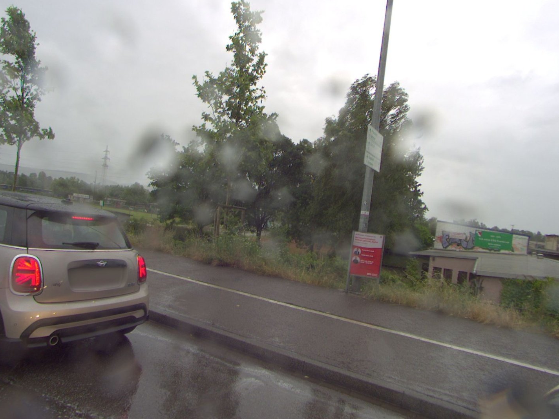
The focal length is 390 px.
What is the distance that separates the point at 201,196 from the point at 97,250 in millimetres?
45459

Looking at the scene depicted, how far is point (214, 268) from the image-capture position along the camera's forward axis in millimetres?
9070

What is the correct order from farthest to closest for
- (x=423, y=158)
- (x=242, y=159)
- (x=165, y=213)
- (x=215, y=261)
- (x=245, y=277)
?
(x=165, y=213) > (x=423, y=158) > (x=242, y=159) > (x=215, y=261) > (x=245, y=277)

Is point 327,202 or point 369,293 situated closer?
point 369,293

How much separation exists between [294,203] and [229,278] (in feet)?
129

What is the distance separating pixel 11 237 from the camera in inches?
119

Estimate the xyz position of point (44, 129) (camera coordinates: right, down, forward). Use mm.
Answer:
(-10157, -3342, 16069)

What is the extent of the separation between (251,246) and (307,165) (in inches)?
1184

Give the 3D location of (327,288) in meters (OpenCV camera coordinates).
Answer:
(1.01, 1.63, 8.34)

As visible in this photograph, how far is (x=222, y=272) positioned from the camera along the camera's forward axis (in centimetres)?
869

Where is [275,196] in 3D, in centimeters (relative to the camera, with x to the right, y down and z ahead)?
(-47, -135, 4172)

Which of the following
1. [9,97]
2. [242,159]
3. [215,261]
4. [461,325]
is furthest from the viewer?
[9,97]

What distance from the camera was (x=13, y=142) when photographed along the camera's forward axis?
1598cm

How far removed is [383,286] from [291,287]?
2102 mm

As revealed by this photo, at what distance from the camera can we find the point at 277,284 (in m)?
8.02

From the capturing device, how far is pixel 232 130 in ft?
34.7

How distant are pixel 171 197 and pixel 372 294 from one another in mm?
37064

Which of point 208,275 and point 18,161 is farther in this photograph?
point 18,161

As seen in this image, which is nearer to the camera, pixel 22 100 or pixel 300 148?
pixel 22 100

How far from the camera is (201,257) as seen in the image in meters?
9.63

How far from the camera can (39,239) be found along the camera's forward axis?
321cm

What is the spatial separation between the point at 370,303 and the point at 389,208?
1166 inches

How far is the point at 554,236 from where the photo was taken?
5786 cm
